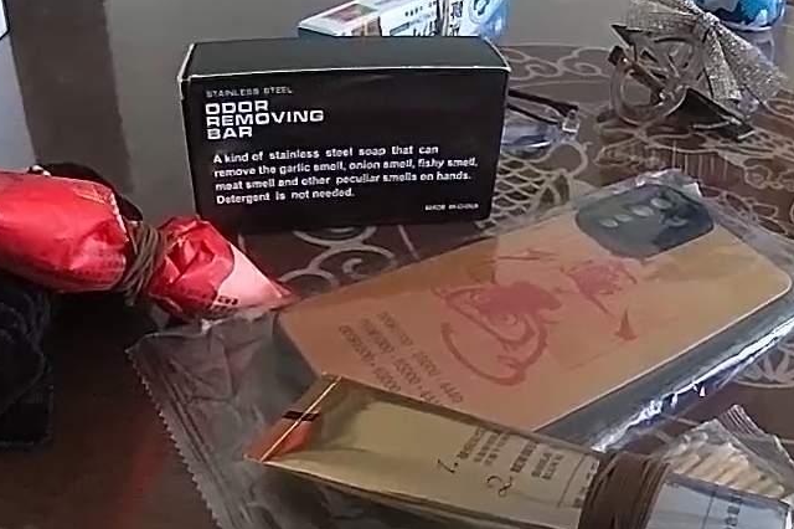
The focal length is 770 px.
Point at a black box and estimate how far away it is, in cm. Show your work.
Location: (344, 137)
Edge pixels: (186, 139), (503, 121)
Apparent size = sqrt((503 - 186)**2 + (139 - 121)**2) = 318 px
Actual size ~ 10.4 cm
Depth = focal length * actual size / apparent size = 770 * 10.4 / 318 = 25.2 cm
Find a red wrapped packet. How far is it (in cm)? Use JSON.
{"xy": [84, 235], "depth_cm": 18.0}
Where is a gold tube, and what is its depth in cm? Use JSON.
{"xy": [505, 483], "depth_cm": 14.6}
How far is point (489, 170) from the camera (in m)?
0.257
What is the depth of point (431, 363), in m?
0.199
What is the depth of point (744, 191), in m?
0.295
